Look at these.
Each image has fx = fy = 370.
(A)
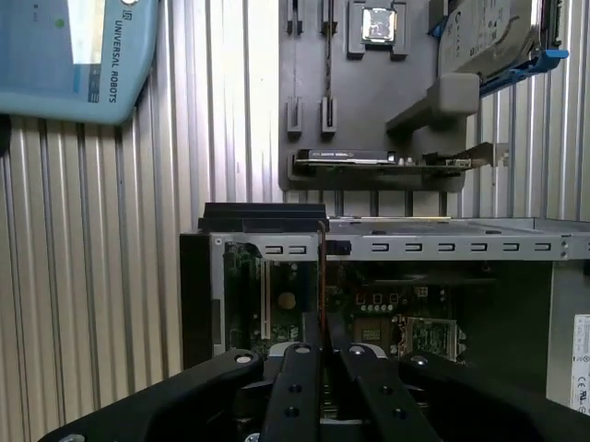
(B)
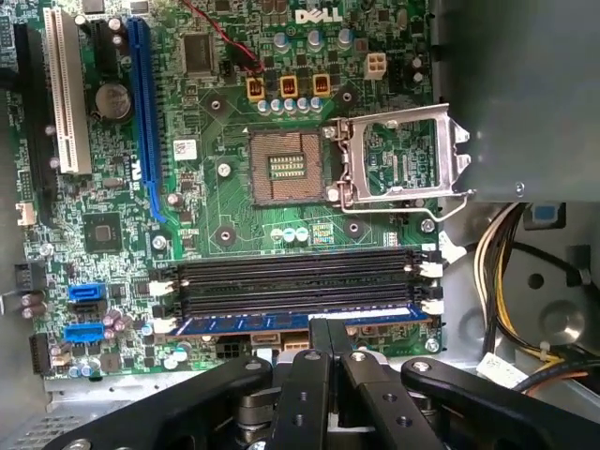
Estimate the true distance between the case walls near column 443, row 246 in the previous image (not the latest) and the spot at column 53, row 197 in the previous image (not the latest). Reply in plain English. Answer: The spot at column 53, row 197 in the previous image (not the latest) lies at a distance from the case walls near column 443, row 246 in the previous image (not the latest) of about 39.6 cm.
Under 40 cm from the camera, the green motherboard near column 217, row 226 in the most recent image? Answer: yes
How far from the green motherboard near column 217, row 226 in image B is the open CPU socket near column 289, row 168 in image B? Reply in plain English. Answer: Taking depth into account, the open CPU socket near column 289, row 168 in image B and the green motherboard near column 217, row 226 in image B are 5.4 cm apart.
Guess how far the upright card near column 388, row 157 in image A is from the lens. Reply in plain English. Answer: Measured from the camera, the upright card near column 388, row 157 in image A is 32.6 cm away.
